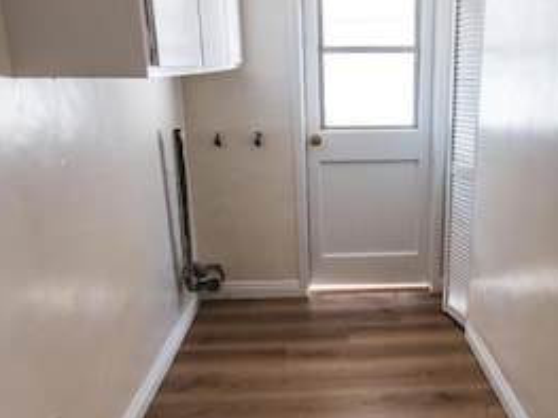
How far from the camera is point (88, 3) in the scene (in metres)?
1.40

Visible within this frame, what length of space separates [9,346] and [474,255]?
6.46ft

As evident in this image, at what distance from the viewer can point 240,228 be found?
3356mm

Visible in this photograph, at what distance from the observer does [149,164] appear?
2575mm

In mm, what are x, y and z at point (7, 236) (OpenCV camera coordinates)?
(-610, 68, 1427)

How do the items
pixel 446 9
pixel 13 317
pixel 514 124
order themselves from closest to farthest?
1. pixel 13 317
2. pixel 514 124
3. pixel 446 9

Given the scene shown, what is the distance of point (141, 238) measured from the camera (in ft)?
7.95

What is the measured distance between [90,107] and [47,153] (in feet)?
1.13

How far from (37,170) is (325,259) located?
2.08 m

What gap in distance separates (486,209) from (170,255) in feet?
4.96

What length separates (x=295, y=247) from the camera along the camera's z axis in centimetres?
336

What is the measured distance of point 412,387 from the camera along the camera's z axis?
235 centimetres

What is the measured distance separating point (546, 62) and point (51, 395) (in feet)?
5.69

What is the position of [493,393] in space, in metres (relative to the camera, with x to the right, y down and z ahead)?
(0.90, 0.78, 2.24)

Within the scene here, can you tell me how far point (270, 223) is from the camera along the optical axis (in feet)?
11.0

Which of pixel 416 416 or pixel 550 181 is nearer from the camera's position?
pixel 550 181

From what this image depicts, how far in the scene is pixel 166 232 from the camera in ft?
9.18

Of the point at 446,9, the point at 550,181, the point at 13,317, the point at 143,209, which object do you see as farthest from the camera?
the point at 446,9

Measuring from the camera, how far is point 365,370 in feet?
8.26

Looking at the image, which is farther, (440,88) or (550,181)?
(440,88)

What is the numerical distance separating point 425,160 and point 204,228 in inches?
52.3

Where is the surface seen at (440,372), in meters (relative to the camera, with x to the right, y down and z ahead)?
(0.73, 0.74, 2.45)

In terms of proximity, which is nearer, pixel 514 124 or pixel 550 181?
pixel 550 181
